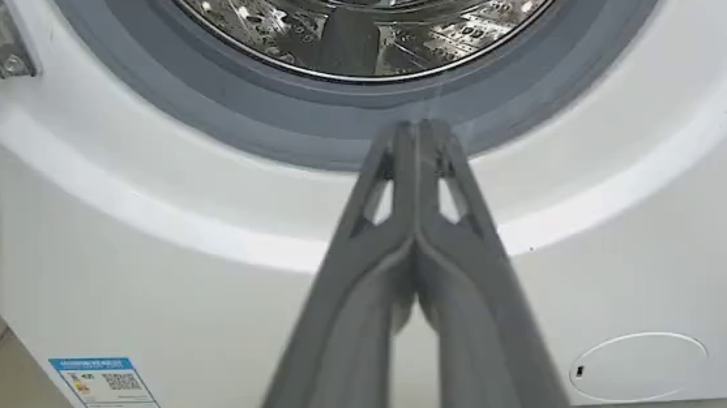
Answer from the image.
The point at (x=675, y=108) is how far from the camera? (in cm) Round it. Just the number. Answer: 37
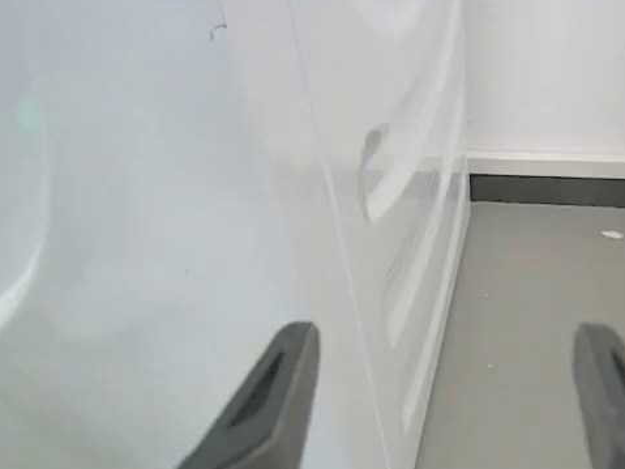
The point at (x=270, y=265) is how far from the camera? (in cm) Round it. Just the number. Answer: 26
